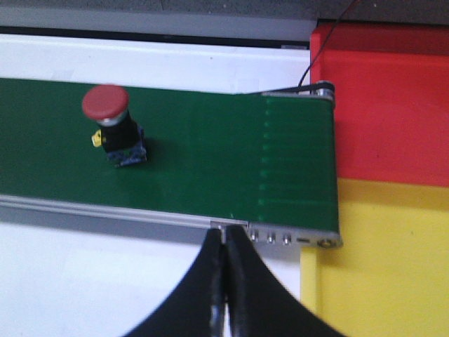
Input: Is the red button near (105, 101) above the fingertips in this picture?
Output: Yes.
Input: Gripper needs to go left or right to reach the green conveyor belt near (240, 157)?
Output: Right.
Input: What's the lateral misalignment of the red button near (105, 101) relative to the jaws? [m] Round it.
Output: Left: 0.10 metres.
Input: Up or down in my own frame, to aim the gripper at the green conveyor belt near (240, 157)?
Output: Down.
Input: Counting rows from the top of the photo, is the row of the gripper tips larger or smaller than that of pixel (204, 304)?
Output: Smaller.
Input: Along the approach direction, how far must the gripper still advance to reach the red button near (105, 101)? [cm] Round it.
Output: Approximately 20 centimetres.
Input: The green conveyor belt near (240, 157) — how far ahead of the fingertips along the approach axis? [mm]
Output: Approximately 222 millimetres.
